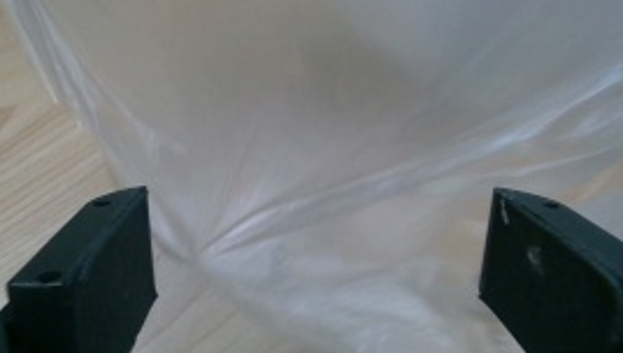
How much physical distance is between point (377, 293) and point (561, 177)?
9.7 cm

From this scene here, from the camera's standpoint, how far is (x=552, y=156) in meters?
0.216

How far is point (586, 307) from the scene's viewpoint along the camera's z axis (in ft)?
0.244

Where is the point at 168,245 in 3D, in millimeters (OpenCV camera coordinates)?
(-49, 24, 168)

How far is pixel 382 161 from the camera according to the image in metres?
0.205

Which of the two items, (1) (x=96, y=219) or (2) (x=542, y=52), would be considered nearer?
(1) (x=96, y=219)

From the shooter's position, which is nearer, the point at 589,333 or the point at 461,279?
the point at 589,333

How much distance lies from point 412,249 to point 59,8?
7.36 inches

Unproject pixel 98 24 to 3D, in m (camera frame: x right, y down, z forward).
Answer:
(-0.097, -0.069, 0.222)

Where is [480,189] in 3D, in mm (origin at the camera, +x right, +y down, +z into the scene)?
(64, 5, 198)

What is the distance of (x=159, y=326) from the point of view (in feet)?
0.498

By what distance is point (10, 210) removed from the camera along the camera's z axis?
0.545 feet

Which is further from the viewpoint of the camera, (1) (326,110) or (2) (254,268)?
(1) (326,110)

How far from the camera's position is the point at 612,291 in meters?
0.070

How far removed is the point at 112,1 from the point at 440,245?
0.178 metres

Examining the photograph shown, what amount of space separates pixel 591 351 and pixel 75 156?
17.1 centimetres

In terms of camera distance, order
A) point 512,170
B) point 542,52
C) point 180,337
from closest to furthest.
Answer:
point 180,337, point 512,170, point 542,52

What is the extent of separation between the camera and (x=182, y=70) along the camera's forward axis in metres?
0.217

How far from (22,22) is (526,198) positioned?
0.219 metres

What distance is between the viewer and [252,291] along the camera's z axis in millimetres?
163

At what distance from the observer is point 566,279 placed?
0.079m

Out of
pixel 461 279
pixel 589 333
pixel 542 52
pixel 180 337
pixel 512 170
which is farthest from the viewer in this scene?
pixel 542 52

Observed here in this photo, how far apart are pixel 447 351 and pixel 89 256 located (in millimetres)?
124
